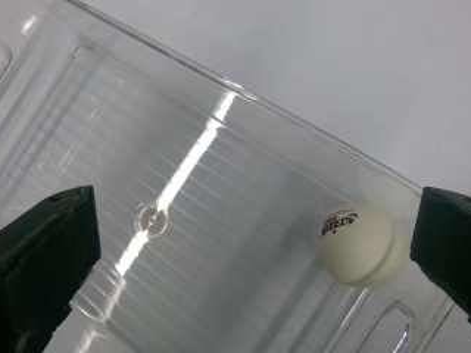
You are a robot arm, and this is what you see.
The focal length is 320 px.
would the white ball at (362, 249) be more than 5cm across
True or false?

False.

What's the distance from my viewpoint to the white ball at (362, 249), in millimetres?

142mm.

